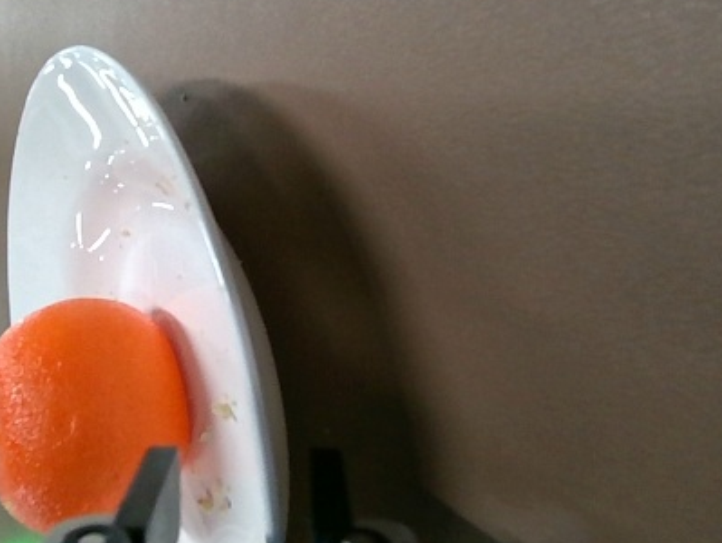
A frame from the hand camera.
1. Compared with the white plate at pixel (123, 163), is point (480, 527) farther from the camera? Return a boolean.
False
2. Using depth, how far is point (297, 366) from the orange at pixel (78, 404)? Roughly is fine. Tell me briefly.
~7 centimetres
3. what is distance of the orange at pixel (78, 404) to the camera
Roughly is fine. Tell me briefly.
Estimated at 20 centimetres.
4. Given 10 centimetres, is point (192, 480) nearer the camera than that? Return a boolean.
False
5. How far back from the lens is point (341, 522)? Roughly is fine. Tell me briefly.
Maybe 13 centimetres.
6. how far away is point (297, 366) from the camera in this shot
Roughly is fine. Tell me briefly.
19 centimetres.
